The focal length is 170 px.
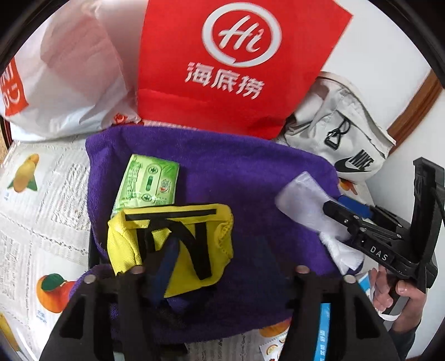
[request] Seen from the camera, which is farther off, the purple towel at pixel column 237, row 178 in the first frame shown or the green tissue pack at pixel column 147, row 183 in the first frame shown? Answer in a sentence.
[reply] Of the purple towel at pixel column 237, row 178 in the first frame shown and the green tissue pack at pixel column 147, row 183 in the first frame shown, the one farther from the camera is the purple towel.
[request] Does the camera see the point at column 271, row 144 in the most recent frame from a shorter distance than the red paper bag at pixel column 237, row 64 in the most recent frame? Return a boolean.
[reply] False
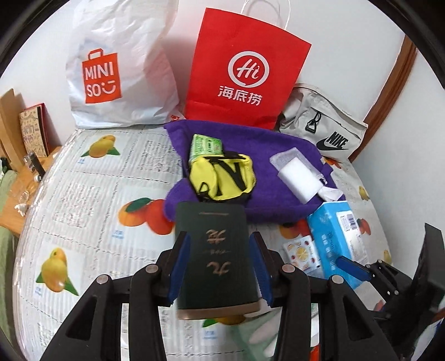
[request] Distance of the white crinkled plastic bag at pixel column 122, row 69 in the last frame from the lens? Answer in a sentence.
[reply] The white crinkled plastic bag at pixel column 122, row 69 in the last frame appears at a camera distance of 18.6 cm.
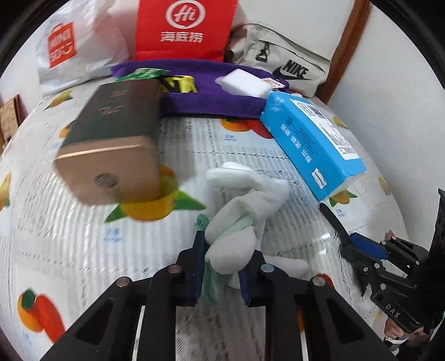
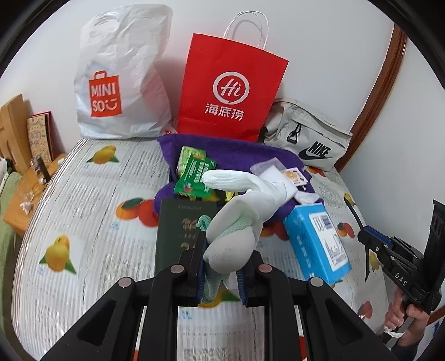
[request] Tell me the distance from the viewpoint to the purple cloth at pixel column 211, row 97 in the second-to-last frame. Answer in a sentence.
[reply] From the lens, the purple cloth at pixel column 211, row 97 in the second-to-last frame is about 19.6 cm away.
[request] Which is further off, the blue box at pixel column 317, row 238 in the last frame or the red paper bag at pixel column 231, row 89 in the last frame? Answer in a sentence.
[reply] Between the blue box at pixel column 317, row 238 in the last frame and the red paper bag at pixel column 231, row 89 in the last frame, the object deeper in the scene is the red paper bag.
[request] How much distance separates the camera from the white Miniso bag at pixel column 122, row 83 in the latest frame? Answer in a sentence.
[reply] From where the picture was taken, the white Miniso bag at pixel column 122, row 83 in the latest frame is about 23.6 cm away.
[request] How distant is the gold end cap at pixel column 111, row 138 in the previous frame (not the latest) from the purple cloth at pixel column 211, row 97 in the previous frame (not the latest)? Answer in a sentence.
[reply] The straight-line distance between the purple cloth at pixel column 211, row 97 in the previous frame (not the latest) and the gold end cap at pixel column 111, row 138 in the previous frame (not the latest) is 15.2 cm.
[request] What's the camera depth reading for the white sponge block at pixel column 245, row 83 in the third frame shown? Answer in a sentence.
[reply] From the lens, the white sponge block at pixel column 245, row 83 in the third frame shown is about 24.8 cm away.
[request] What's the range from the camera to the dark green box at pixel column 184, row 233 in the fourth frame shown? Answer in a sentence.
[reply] From where the picture was taken, the dark green box at pixel column 184, row 233 in the fourth frame shown is about 19.7 cm away.
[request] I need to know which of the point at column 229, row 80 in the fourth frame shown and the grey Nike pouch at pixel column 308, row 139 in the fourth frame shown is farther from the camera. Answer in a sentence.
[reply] Between the grey Nike pouch at pixel column 308, row 139 in the fourth frame shown and the point at column 229, row 80 in the fourth frame shown, the one that lies farther from the camera is the grey Nike pouch at pixel column 308, row 139 in the fourth frame shown.
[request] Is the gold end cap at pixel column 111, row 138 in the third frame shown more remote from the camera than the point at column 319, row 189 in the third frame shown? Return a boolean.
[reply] False
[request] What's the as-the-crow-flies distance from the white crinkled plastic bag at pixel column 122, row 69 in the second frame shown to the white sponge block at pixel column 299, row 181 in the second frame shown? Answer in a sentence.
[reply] The Euclidean distance from the white crinkled plastic bag at pixel column 122, row 69 in the second frame shown to the white sponge block at pixel column 299, row 181 in the second frame shown measures 36.5 cm.
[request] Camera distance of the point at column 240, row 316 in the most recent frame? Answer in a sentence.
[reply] Measured from the camera, the point at column 240, row 316 in the most recent frame is 19.6 cm away.
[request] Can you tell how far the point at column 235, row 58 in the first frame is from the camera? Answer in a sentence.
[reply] Along the camera's viewing axis, the point at column 235, row 58 in the first frame is 15.1 cm out.
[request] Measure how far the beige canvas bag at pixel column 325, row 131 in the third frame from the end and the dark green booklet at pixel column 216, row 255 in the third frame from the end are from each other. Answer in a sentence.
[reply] Measured point to point, the beige canvas bag at pixel column 325, row 131 in the third frame from the end and the dark green booklet at pixel column 216, row 255 in the third frame from the end are 44.2 cm apart.
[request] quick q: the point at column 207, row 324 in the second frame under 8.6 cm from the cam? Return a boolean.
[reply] False
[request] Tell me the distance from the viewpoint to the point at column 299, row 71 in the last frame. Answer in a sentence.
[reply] The depth of the point at column 299, row 71 in the last frame is 40.7 cm.
